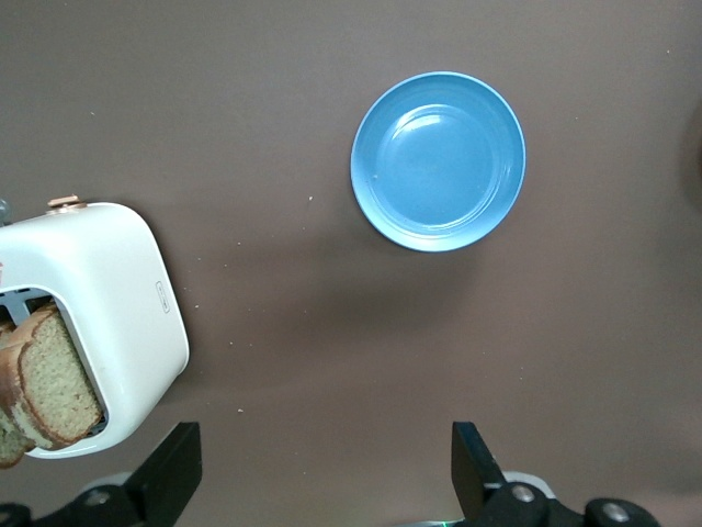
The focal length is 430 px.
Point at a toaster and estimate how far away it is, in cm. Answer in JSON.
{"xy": [89, 257], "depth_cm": 37.7}
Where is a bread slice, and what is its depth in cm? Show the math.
Location: (47, 395)
Endpoints: (17, 328), (66, 446)
Span in the image = sqrt((66 - 17)^2 + (446 - 328)^2) = 128 px
Actual span: about 10.2 cm
Depth = focal length * actual span / span in the image = 430 * 10.2 / 128 = 34.3 cm
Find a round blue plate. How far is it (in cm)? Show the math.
Location: (440, 153)
Endpoints: (438, 73), (438, 250)
Span in the image = 250 - 73 = 177 px
Actual span: about 19.7 cm
Depth = focal length * actual span / span in the image = 430 * 19.7 / 177 = 47.9 cm
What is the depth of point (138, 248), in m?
0.457
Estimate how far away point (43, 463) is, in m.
0.593
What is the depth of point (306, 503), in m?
0.629
